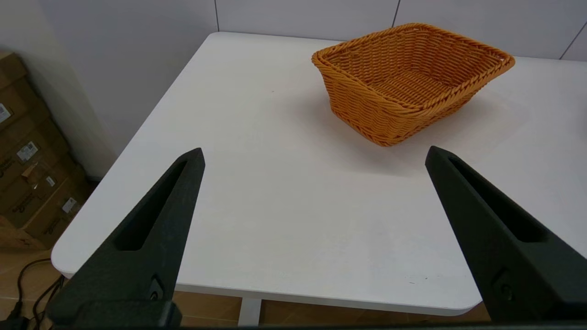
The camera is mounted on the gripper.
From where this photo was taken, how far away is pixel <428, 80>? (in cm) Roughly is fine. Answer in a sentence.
The estimated depth of pixel <428, 80> from the camera is 57 centimeters.

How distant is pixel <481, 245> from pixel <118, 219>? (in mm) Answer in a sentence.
distance from pixel <118, 219> to pixel <481, 245> is roughly 338 millimeters

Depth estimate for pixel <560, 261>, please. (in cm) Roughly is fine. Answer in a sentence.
Along the camera's viewing axis, pixel <560, 261> is 7 centimeters out.

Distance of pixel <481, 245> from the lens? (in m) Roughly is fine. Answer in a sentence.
The estimated depth of pixel <481, 245> from the camera is 0.09 meters.

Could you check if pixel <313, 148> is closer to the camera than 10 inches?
no

